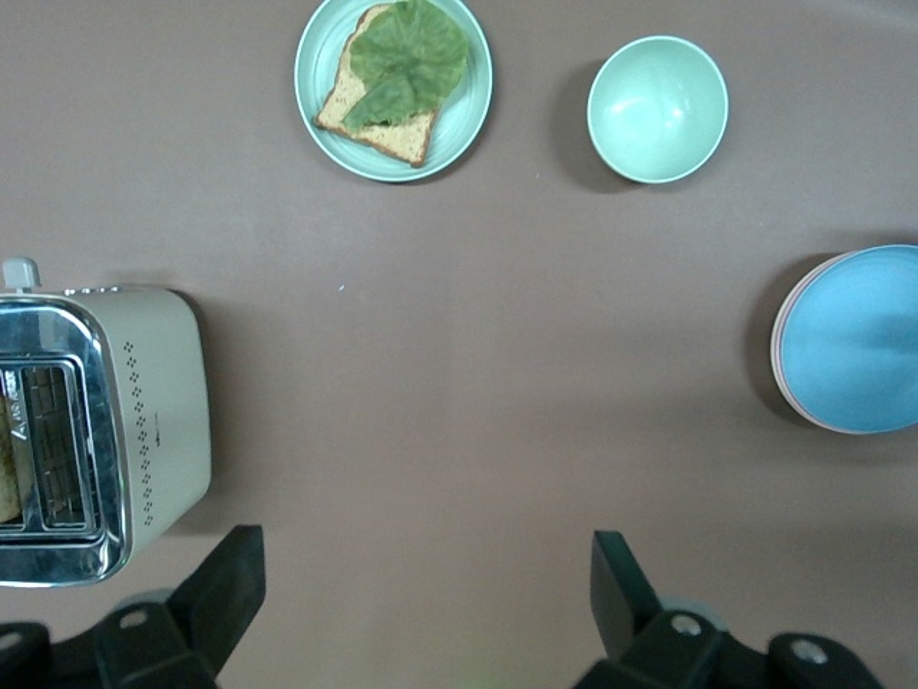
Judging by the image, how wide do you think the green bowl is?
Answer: 0.134 meters
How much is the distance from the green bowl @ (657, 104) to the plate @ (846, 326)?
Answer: 0.312 meters
